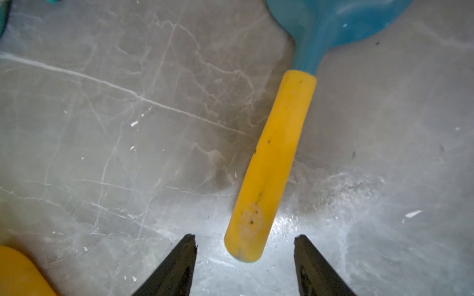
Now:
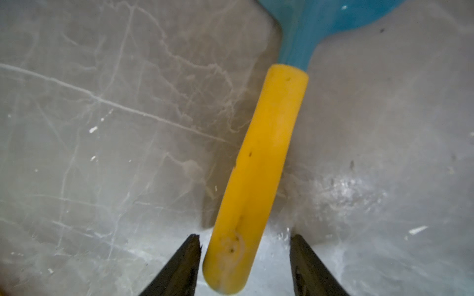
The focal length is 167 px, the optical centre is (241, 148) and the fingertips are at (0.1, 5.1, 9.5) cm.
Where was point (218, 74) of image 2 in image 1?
[241, 78]
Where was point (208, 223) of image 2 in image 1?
[228, 206]
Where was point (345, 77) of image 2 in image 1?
[347, 80]
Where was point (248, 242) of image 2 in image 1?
[265, 216]
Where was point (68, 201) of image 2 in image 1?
[107, 185]
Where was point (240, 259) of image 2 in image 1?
[258, 230]
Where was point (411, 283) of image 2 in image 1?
[409, 264]
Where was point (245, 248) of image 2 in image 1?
[262, 221]
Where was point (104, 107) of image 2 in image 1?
[145, 105]
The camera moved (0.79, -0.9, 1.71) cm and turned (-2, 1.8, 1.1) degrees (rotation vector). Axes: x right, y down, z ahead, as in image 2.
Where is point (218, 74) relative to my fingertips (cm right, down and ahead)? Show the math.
Match in image 1: (241, 78)
Lens distortion: small
Corrected for the turn = (241, 78) rotated by (2, -1.8, -1.1) degrees = (234, 71)
Disparity in x = 234 - 218 = 16 px
Pixels from centre = 234 - 241 = -7 px
Depth = (focal length * move right - pixels from centre * move ahead) / disparity = (167 * 0.79 - (-7) * 1.71) / 16 = (131.93 - (-11.97)) / 16 = 143.9 / 16 = 9.0 cm
Right of the camera ~ -1.3 cm
Down from the camera ~ -3.7 cm
From the fingertips = (right, down, depth) - fingertips = (-1.3, -3.7, 9.0) - (0.1, 5.1, 9.5) = (-1.4, -8.8, -0.5) cm
Would closing now pinch that exact spot? no
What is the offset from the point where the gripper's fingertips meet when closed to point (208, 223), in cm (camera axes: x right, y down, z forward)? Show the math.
Match in image 1: (228, 206)
Lens distortion: small
Corrected for the turn = (228, 206) rotated by (2, -1.8, -1.1) degrees = (224, 200)
Disparity in y = 200 - 223 = -23 px
Pixels from centre = 200 - 148 = 52 px
Depth = (focal length * move down - pixels from centre * move ahead) / disparity = (167 * (-0.9) - 52 * 1.71) / (-23) = (-150.3 - 88.92) / (-23) = -239.22 / (-23) = 10.4 cm
Right of the camera ~ -2.1 cm
Down from the camera ~ 4.4 cm
From the fingertips = (right, down, depth) - fingertips = (-2.1, 4.4, 10.4) - (0.1, 5.1, 9.5) = (-2.2, -0.7, 0.9) cm
Would closing now pinch that exact spot? maybe
